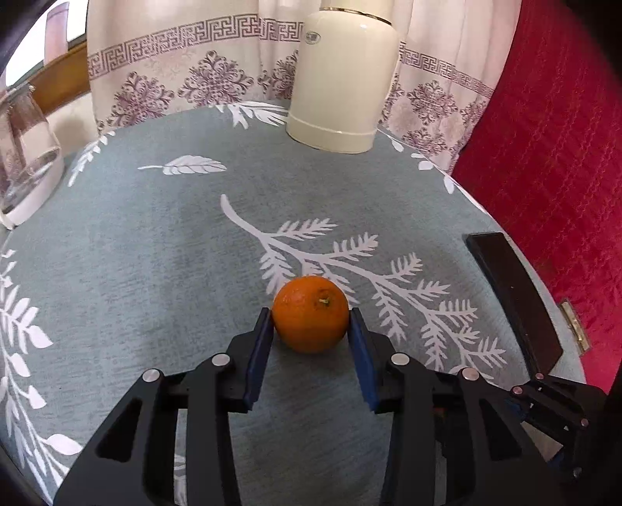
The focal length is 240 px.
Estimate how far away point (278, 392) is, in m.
0.109
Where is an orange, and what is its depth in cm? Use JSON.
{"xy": [310, 310], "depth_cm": 10.4}
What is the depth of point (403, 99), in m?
0.545
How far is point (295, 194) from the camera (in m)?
0.206
